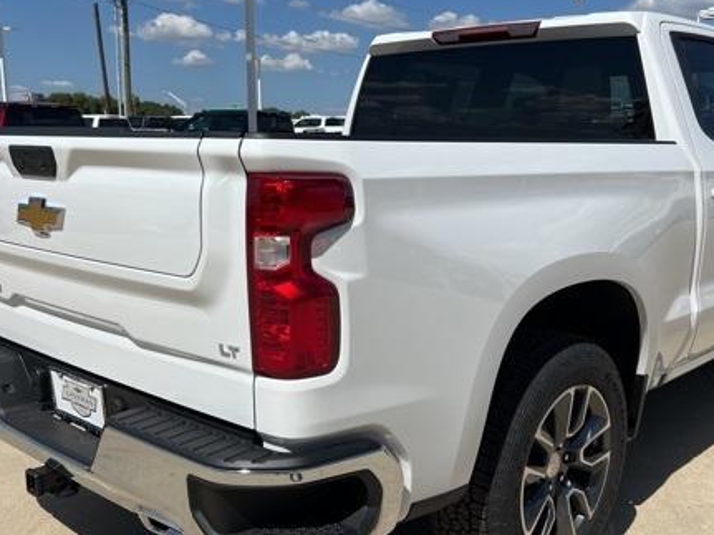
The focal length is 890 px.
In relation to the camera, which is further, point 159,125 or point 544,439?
point 159,125

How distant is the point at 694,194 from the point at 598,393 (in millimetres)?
898

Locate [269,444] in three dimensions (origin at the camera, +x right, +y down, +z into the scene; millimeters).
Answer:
(-205, 416, 2079)

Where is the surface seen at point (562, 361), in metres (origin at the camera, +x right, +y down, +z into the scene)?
(0.64, 0.29, 2.70)

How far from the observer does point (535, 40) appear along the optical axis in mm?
3777

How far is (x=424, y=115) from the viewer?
4.11 meters

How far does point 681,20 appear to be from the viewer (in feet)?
12.0

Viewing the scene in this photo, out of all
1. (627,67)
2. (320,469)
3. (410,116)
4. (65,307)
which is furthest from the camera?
(410,116)

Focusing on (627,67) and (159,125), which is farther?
(159,125)

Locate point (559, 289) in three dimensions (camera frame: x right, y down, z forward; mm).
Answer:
(606, 64, 2622)

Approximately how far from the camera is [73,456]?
99.6 inches

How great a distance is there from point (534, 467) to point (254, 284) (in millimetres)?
1213

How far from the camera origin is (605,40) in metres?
3.58

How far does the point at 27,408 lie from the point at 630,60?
258 cm

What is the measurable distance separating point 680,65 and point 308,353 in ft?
7.50

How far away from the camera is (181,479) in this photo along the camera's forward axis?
2110 mm

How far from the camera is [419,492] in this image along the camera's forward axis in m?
2.30

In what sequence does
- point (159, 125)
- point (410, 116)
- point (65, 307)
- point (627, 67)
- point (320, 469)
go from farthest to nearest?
1. point (159, 125)
2. point (410, 116)
3. point (627, 67)
4. point (65, 307)
5. point (320, 469)

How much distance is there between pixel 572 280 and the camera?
2.67 m

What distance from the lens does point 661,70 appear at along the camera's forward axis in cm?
342

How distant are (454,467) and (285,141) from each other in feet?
3.29

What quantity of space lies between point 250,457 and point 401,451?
1.33 ft

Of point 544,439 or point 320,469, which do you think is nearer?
point 320,469
